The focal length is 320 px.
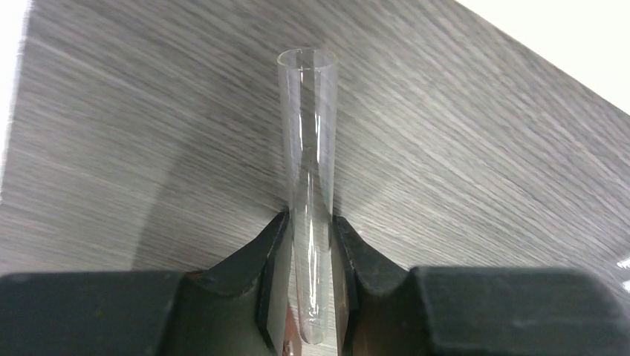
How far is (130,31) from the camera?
0.310 ft

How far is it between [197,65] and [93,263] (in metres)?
0.12

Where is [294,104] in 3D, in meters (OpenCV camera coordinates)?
(-0.007, -0.025, 0.107)

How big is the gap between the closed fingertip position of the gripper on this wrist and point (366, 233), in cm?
3.3

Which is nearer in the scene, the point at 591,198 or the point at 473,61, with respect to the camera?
the point at 473,61

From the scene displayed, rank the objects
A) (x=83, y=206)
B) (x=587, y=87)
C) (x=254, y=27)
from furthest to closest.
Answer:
(x=83, y=206) > (x=587, y=87) > (x=254, y=27)

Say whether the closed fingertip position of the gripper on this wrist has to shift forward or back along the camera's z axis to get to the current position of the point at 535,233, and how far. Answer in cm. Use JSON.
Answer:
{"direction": "forward", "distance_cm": 2.2}

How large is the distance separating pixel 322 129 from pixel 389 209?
59mm

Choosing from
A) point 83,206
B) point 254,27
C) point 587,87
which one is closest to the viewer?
point 254,27

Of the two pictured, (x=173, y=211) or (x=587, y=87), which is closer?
(x=587, y=87)

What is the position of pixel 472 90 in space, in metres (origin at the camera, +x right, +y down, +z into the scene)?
(0.056, -0.032, 0.114)

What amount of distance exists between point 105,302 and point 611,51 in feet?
0.46

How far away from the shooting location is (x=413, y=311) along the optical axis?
3.3 centimetres

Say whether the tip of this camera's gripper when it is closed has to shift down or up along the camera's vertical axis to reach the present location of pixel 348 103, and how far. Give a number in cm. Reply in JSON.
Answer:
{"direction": "up", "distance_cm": 4.5}

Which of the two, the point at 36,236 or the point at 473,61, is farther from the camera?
the point at 36,236

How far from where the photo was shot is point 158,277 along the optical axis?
0.111ft

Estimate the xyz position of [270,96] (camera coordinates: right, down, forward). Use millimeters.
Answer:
(-15, -28, 111)

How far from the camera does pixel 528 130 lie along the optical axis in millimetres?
127

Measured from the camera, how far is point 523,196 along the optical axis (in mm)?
152

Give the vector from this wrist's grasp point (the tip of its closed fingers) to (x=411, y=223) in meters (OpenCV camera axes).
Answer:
(0.051, 0.004, 0.009)

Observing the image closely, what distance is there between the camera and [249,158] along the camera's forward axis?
0.417 feet

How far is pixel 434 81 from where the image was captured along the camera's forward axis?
11.1cm

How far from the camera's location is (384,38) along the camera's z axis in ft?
0.33

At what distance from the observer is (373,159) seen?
13.2 cm

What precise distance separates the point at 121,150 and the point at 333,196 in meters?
0.09

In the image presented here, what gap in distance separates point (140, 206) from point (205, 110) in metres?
0.06
